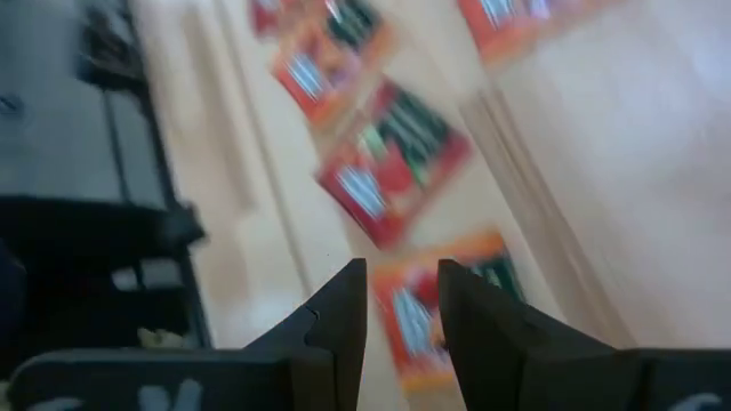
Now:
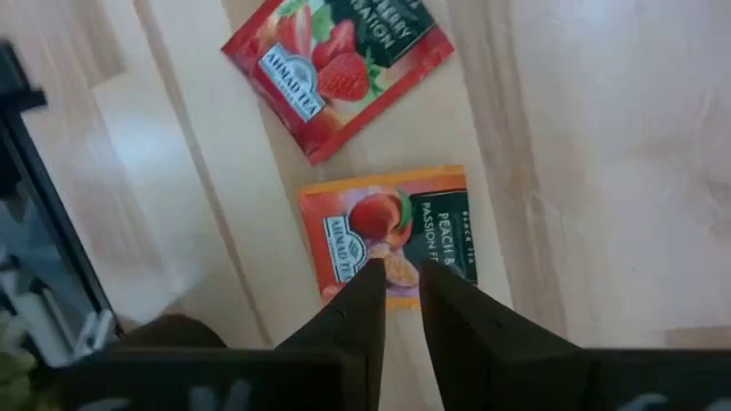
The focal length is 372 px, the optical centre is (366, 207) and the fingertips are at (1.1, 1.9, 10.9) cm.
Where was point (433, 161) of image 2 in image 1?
[474, 230]
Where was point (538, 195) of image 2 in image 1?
[582, 252]
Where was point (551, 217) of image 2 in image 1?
[600, 270]
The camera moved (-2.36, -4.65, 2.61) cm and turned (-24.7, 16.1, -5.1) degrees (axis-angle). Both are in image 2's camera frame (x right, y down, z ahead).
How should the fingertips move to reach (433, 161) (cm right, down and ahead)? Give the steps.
Match in image 1: (474, 230)
Lens distortion: small
Without the rotation = (474, 230) rotated by (24.7, -16.1, 5.1) degrees = (373, 70)
Shift in y = 70 - 161 = -91 px
Pixels from centre = 70 - 207 = -137 px
Depth = (focal length * move down - pixels from centre * move ahead) / shift = (372 * (-4.65) - (-137) * 2.61) / (-91) = (-1729.8 - (-357.57)) / (-91) = -1372.23 / (-91) = 15.1 cm
Right of the camera = (x - centre x) * depth / focal length = (433 - 366) * 15.1 / 372 = 2.7 cm
Down from the camera = (y - centre y) * depth / focal length = (161 - 207) * 15.1 / 372 = -1.9 cm
Offset = (right, down, depth) - fingertips = (2.7, -1.9, 15.1) - (1.1, 1.9, 10.9) = (1.6, -3.8, 4.2) cm
Between the fingers? no
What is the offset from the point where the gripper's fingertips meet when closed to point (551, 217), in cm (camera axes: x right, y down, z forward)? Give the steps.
Match in image 1: (600, 270)
Lens distortion: small
Without the rotation = (600, 270) rotated by (24.7, -16.1, 5.1) degrees = (475, 122)
Shift in y = 122 - 217 = -95 px
Pixels from centre = 122 - 207 = -85 px
Depth = (focal length * move down - pixels from centre * move ahead) / shift = (372 * (-4.65) - (-85) * 2.61) / (-95) = (-1729.8 - (-221.85)) / (-95) = -1507.95 / (-95) = 15.9 cm
Right of the camera = (x - centre x) * depth / focal length = (551 - 366) * 15.9 / 372 = 7.9 cm
Down from the camera = (y - centre y) * depth / focal length = (217 - 207) * 15.9 / 372 = 0.4 cm
Offset = (right, down, depth) - fingertips = (7.9, 0.4, 15.9) - (1.1, 1.9, 10.9) = (6.8, -1.5, 5.0) cm
Between the fingers? no
